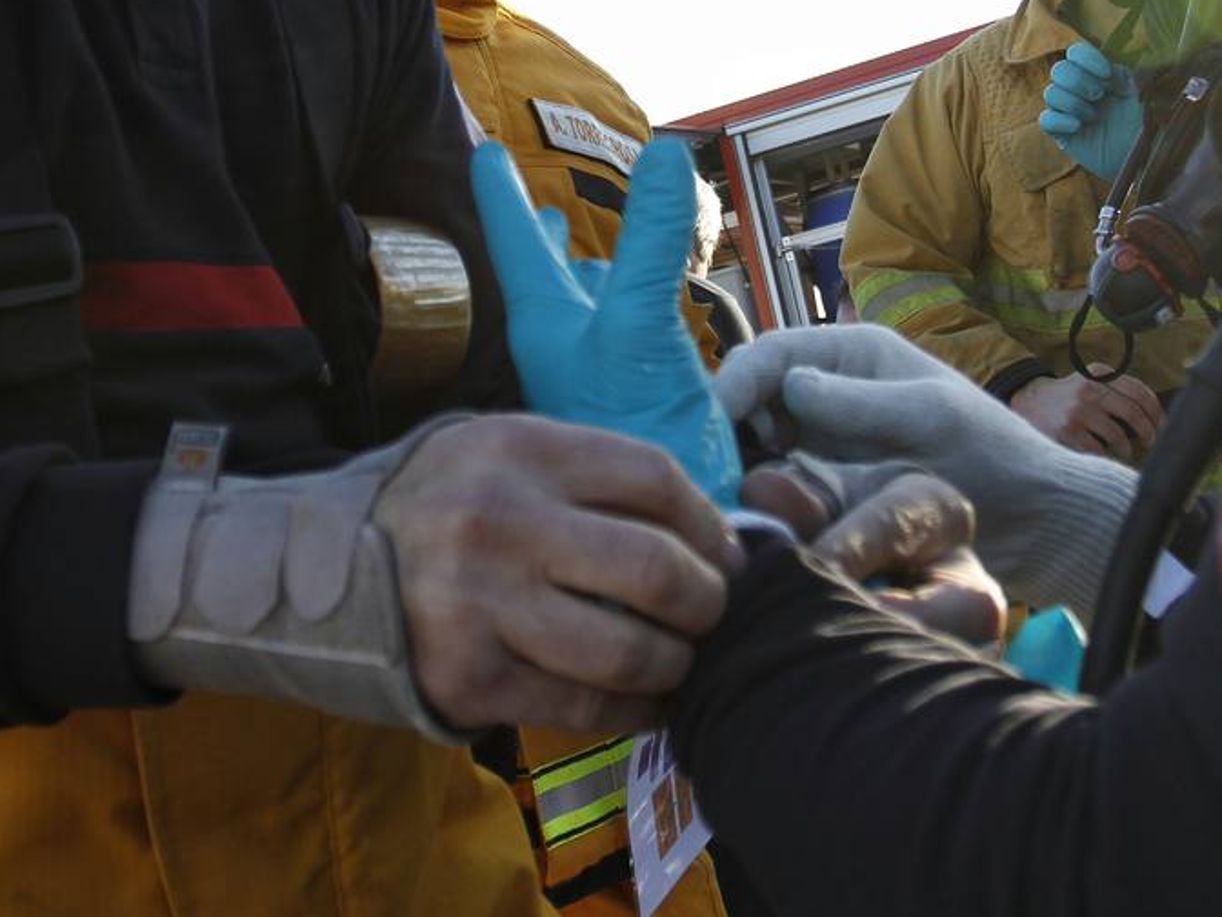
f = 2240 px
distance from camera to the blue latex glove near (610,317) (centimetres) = 86.9
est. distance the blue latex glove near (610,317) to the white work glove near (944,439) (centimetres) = 20.7
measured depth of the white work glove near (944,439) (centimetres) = 99.6
